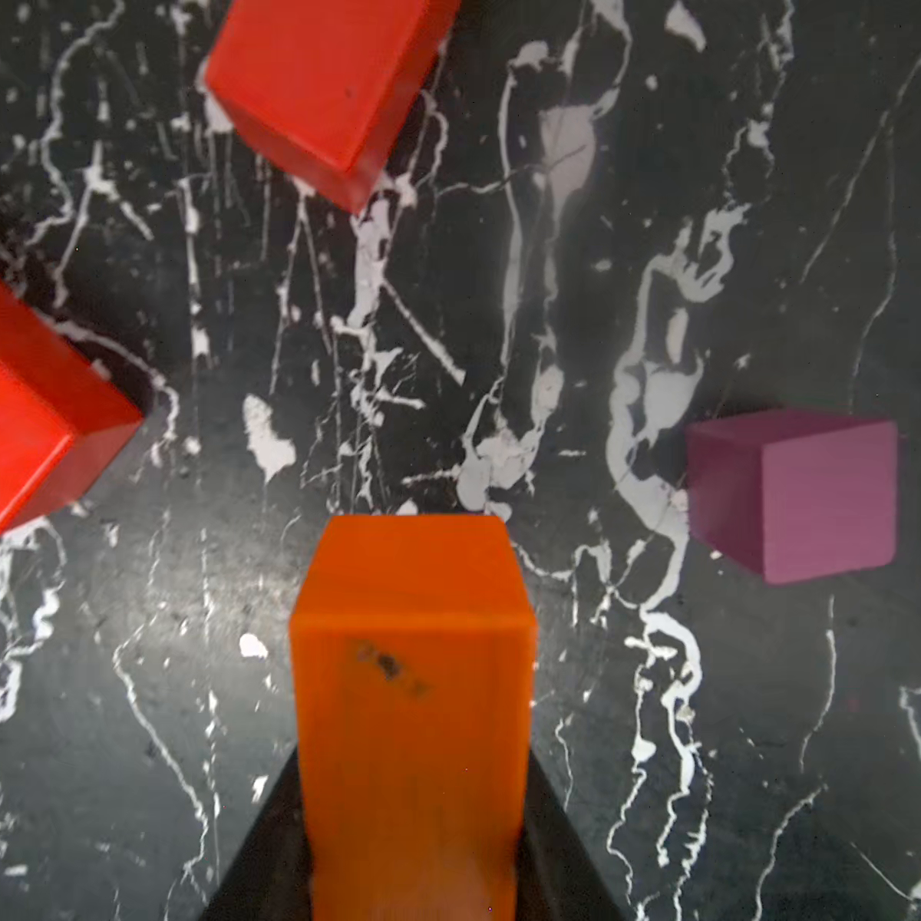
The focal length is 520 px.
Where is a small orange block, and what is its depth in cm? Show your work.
Pixel: (414, 618)
Edge pixels: (298, 717), (529, 717)
Size in the image = 529 - 298 = 231 px
Physical size ≈ 2.9 cm
Distance from the camera = focal length * physical size / size in the image = 520 * 2.9 / 231 = 6.5 cm
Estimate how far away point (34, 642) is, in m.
0.140
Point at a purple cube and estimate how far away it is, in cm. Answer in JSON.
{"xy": [793, 474], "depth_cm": 10.8}
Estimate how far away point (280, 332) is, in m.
0.128
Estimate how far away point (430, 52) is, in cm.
11.0
